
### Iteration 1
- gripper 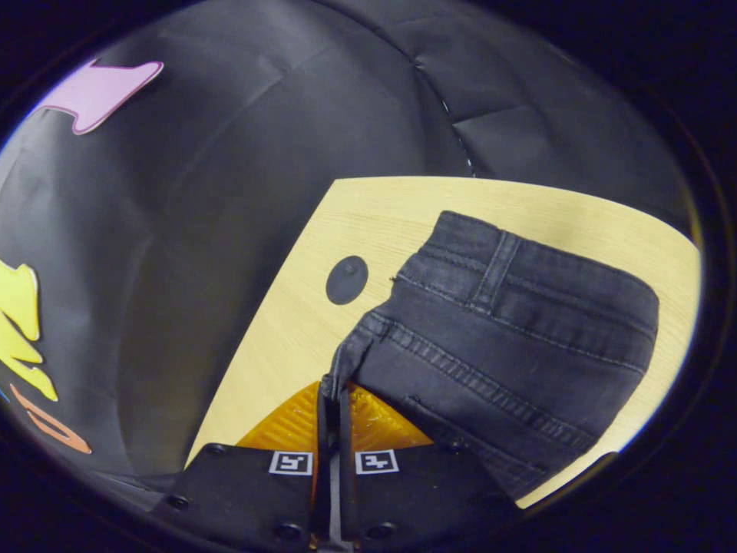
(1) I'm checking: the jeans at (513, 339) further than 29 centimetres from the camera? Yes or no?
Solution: no

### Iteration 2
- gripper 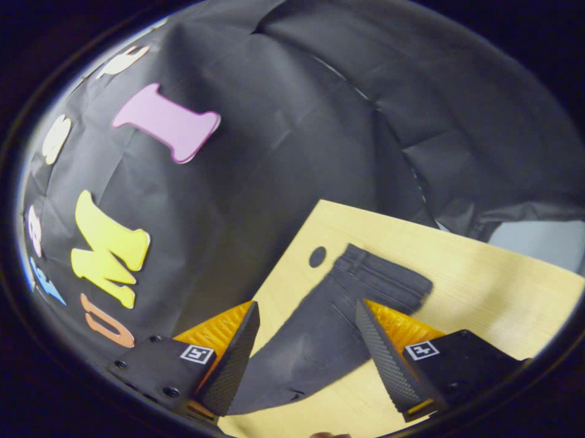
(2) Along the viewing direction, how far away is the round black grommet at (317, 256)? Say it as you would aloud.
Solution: forty-five centimetres
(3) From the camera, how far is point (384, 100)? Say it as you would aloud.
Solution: fifty-three centimetres
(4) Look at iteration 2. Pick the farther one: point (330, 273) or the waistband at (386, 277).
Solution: point (330, 273)
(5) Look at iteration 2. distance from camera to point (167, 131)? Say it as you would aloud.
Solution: forty centimetres
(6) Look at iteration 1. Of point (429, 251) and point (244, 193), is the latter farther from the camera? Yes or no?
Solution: yes
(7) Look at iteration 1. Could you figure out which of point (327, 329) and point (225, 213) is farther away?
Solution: point (225, 213)
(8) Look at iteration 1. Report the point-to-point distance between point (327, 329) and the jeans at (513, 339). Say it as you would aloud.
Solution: eighteen centimetres
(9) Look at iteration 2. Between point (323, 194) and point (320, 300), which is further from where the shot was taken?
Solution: point (323, 194)
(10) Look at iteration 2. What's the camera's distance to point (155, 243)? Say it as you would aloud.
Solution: forty-four centimetres
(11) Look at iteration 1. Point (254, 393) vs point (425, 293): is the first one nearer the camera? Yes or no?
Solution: no
